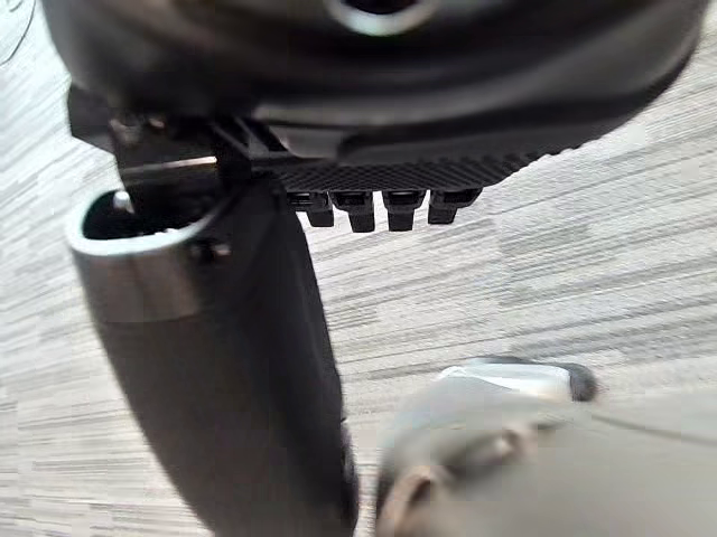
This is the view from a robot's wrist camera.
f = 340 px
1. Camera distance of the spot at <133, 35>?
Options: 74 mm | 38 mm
38 mm
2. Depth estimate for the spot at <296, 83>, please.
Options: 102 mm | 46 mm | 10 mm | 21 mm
46 mm
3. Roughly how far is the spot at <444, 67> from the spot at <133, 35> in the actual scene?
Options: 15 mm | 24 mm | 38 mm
38 mm
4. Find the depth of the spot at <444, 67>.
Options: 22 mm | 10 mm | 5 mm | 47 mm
47 mm
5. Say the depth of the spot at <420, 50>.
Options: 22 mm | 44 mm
44 mm
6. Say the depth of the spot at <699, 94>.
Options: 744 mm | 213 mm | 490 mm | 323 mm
490 mm
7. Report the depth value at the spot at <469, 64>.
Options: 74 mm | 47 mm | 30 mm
47 mm
